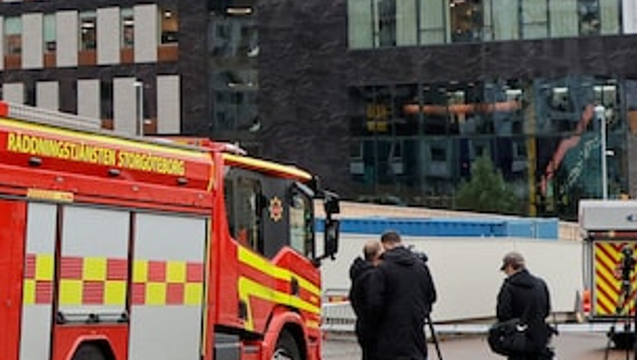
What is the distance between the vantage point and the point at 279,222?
52.9 ft

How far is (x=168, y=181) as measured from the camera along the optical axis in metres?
13.6

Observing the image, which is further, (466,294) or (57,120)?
(466,294)

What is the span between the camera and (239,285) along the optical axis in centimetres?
1495

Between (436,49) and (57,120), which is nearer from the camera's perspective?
(57,120)

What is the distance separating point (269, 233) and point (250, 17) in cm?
4901

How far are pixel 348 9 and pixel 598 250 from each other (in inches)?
1375

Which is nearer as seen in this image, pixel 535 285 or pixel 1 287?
pixel 1 287

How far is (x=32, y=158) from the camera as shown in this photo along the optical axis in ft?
38.0

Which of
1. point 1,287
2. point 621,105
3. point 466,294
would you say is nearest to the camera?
point 1,287

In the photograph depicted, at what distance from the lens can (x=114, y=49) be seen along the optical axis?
66.9 m

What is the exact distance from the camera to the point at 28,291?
1145 centimetres

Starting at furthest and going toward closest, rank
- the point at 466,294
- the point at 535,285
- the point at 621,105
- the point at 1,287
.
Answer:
the point at 621,105, the point at 466,294, the point at 535,285, the point at 1,287

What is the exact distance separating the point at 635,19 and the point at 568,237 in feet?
61.4

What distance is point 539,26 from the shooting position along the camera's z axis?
59397mm

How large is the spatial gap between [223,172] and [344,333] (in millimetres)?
17136

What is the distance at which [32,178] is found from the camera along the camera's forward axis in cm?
1151

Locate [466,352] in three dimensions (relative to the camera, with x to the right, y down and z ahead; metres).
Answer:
(2.77, 3.24, 26.68)

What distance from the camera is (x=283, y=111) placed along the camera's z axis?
63.3 m

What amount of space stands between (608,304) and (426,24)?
3369cm

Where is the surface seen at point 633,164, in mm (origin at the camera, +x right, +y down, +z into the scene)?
(13058, -651, 58999)

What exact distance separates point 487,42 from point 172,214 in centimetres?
4765

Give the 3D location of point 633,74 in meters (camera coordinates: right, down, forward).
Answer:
(12.82, -4.30, 57.90)
